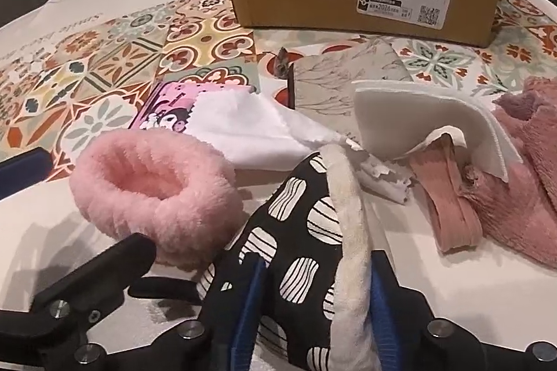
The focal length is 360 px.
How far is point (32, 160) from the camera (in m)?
0.143
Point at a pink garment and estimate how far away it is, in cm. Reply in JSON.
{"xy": [532, 214], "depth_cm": 14.6}
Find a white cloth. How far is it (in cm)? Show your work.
Location: (251, 130)
Opposite edges: (189, 116), (406, 174)
Size in pixels = sqrt((406 - 189)^2 + (174 - 116)^2) = 225 px
True size ≈ 12.4 cm
Depth = focal length * true size / size in pixels = 360 * 12.4 / 225 = 19.8 cm
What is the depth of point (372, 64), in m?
0.224
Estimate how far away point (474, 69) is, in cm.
25.7
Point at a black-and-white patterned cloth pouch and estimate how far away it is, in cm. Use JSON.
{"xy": [309, 232], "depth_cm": 12.2}
